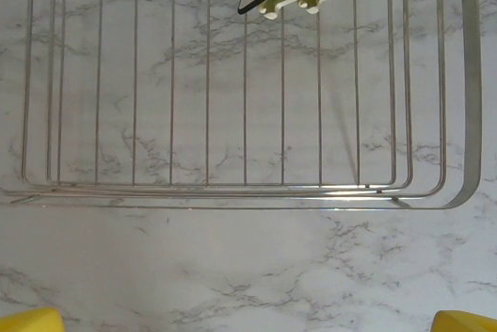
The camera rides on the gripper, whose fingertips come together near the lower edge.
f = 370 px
which direction should the robot hand go, and how much, to face the dish rack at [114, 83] straight on
Reply in plain English.

The move is 4.7 inches to the left and 0.7 inches up.

how far till the fingertips are even with the dish rack
Reply in plain English.

10.4 inches.

